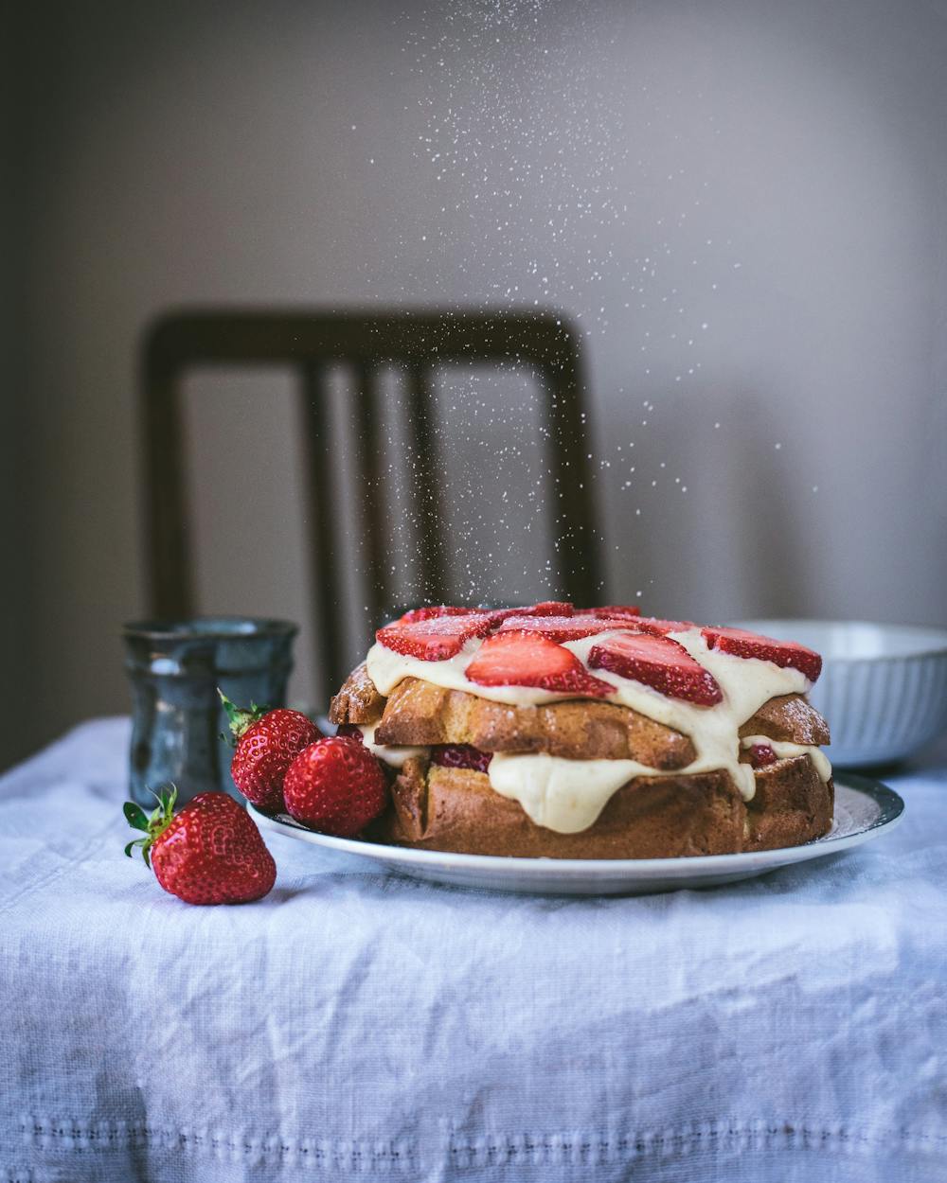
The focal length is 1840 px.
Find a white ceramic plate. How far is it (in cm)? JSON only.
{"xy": [621, 876], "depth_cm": 64.2}
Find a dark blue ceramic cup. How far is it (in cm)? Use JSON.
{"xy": [194, 699], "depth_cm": 83.3}
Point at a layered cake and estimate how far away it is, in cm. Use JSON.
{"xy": [590, 734], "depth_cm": 67.0}
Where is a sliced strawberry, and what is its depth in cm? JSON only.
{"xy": [533, 665], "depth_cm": 67.9}
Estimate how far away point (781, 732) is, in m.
0.712
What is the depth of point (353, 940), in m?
0.642
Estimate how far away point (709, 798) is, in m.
0.682
